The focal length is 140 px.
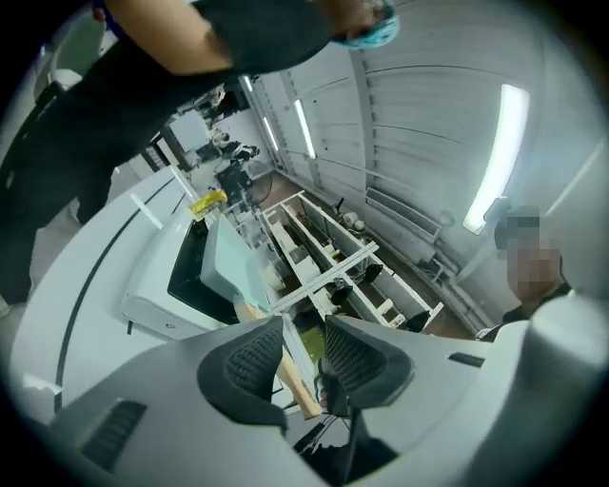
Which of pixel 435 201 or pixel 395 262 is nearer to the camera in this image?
pixel 435 201

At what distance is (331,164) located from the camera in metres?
3.04

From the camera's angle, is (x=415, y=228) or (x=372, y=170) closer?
(x=415, y=228)

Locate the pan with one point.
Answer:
[234,262]

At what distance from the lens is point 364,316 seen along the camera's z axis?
1.49 metres

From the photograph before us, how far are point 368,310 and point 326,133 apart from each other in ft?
10.49

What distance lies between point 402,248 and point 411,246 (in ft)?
0.66

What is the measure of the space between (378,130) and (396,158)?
1.565 feet

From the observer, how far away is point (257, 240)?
2318 mm

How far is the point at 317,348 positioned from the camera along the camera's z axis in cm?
134.2

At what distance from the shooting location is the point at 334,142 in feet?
8.24

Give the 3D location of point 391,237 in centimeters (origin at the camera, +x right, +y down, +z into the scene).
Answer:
(141.6, -11.1, 211.1)

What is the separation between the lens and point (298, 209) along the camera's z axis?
3139mm

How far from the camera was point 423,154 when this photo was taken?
1257 millimetres

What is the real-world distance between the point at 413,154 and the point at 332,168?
1.99m

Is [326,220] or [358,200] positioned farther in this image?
[358,200]

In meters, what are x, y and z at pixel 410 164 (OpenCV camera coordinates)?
(1.409, -1.060, 1.496)

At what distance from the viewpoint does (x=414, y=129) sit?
1.17m
